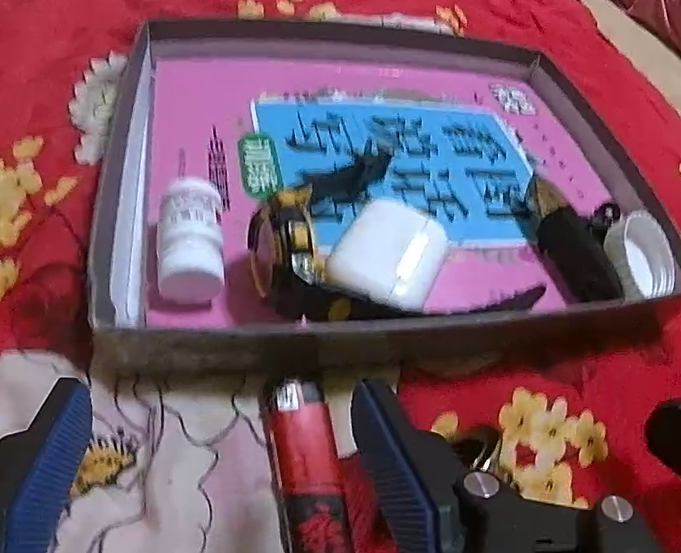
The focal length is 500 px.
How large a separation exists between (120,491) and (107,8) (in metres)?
0.35

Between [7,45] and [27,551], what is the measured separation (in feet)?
1.13

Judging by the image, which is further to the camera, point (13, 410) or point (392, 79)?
point (392, 79)

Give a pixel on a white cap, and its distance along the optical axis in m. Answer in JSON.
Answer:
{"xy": [640, 252], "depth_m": 0.246}

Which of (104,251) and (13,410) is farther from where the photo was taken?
(104,251)

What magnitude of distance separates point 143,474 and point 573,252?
0.22 meters

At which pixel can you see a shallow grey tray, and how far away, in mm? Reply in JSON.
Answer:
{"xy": [197, 342], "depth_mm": 159}

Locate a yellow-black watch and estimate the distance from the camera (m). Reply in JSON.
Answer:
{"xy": [296, 248], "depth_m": 0.169}

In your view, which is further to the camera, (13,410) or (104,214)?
(104,214)

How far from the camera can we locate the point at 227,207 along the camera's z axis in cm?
22.5

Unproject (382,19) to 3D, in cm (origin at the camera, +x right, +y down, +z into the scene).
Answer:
(4.2, -20.3, 36.1)

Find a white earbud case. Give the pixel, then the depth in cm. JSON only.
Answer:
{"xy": [383, 257], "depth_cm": 19.9}

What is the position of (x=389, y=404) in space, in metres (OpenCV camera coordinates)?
(0.012, 0.028, 0.108)

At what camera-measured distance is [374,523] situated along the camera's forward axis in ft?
0.55

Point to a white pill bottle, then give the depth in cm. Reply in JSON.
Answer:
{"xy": [190, 242], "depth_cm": 17.9}

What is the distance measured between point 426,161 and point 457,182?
0.83 inches

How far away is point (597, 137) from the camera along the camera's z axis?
30.6 cm

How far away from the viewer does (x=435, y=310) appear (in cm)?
21.4

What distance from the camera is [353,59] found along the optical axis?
32.3 centimetres

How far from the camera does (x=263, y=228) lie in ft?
0.59

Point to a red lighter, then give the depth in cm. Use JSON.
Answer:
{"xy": [306, 487], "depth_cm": 16.1}

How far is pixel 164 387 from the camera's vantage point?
0.563 ft

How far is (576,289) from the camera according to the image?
0.24 meters
